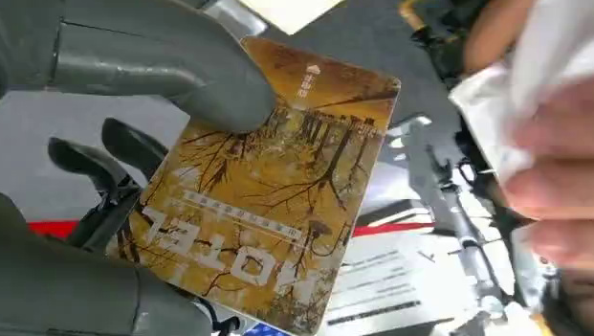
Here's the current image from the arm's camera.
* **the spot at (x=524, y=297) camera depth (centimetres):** 179.5
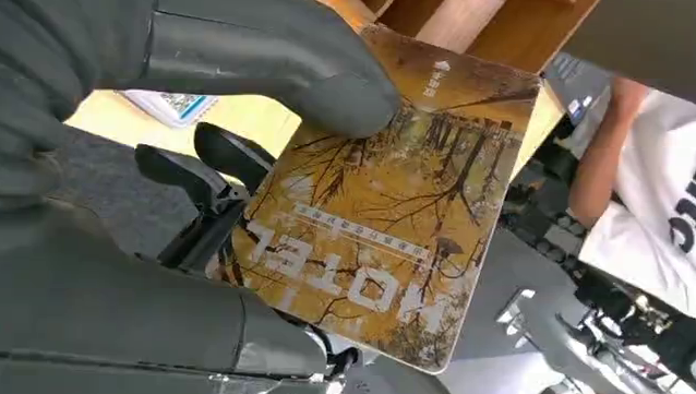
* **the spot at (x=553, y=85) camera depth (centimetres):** 58.4
